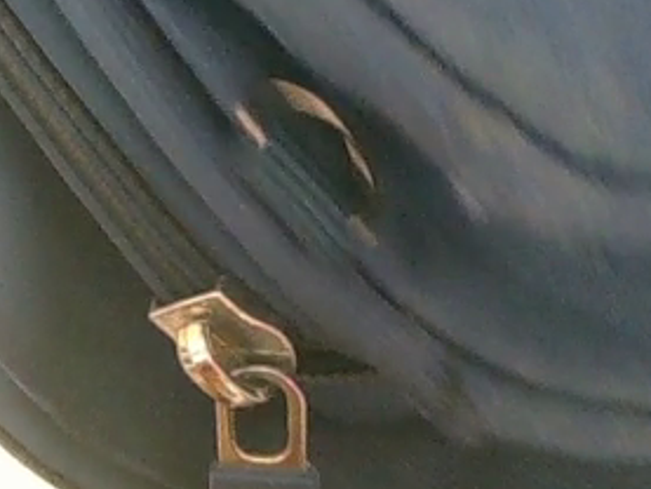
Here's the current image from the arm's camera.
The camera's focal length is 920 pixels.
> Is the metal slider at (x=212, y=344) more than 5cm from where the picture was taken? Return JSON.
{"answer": true}
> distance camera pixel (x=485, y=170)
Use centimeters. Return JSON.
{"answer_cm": 9.2}
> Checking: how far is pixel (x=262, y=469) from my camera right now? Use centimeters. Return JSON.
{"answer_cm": 8.4}
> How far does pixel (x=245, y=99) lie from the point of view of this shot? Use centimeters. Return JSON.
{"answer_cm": 9.0}
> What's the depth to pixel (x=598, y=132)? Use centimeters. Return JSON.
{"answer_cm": 9.0}
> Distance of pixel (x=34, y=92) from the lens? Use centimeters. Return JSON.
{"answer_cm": 8.9}
